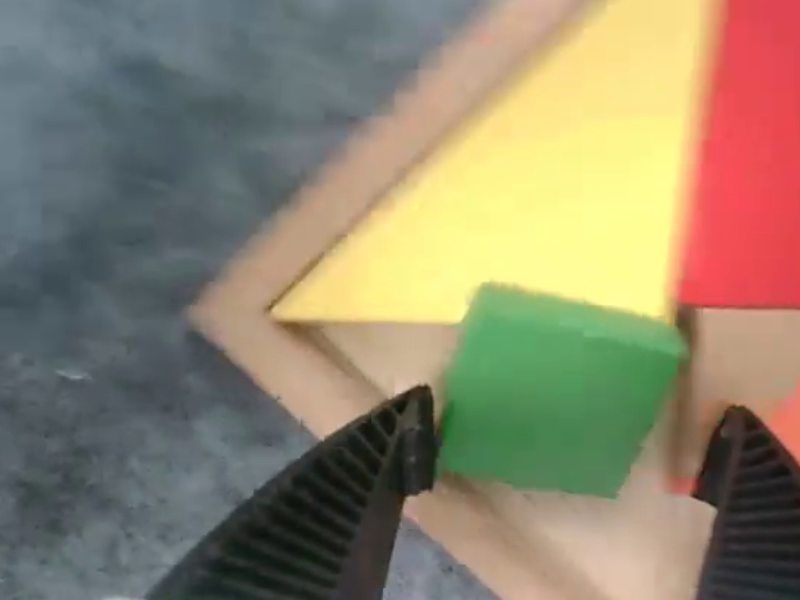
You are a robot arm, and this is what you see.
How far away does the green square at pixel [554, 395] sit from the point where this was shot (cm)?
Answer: about 11.5 cm
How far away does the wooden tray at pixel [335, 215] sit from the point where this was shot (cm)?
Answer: about 11.2 cm
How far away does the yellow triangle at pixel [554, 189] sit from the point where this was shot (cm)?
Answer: about 11.4 cm
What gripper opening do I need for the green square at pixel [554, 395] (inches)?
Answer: about 1.5 in
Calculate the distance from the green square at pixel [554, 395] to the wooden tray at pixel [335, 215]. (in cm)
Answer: about 4.8 cm
